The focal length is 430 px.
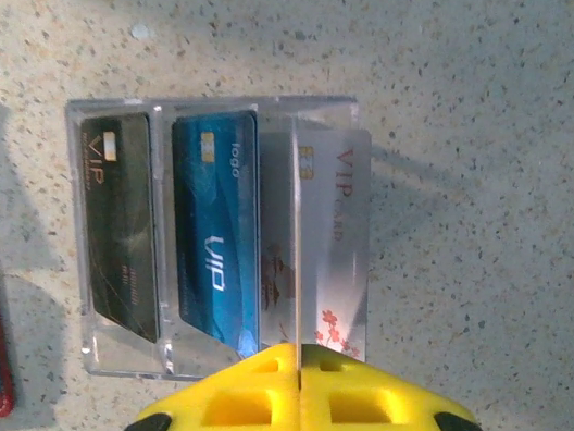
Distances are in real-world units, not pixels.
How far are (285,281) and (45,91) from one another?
0.138 metres

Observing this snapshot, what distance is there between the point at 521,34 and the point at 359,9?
0.080m

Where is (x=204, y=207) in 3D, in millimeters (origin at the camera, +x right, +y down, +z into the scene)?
(-30, -3, 157)

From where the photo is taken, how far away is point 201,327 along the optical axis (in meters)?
0.165

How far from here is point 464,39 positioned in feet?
0.647

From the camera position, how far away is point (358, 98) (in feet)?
0.652

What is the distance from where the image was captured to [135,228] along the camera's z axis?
161 mm

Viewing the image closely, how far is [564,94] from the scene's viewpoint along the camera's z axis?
0.671 ft

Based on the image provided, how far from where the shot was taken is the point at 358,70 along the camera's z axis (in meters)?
0.197

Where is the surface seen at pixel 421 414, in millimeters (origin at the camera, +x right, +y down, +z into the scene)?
(20, 29, 62)

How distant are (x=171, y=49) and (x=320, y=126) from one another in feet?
0.298

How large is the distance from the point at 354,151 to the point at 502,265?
5.08 inches

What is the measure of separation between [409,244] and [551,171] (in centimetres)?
8.1

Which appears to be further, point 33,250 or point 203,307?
point 33,250

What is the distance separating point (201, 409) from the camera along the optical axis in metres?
0.065

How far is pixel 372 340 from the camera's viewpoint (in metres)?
0.219

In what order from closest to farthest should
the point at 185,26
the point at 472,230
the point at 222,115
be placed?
the point at 222,115
the point at 185,26
the point at 472,230

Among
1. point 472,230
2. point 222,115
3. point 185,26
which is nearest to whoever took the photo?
point 222,115

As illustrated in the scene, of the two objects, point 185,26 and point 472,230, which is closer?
point 185,26

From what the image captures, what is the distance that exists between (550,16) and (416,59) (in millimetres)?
69

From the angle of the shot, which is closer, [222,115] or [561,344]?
[222,115]

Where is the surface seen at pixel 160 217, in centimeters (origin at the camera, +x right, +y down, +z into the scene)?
(-4.6, 0.1, 15.5)

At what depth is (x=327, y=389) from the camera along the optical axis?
0.229 feet
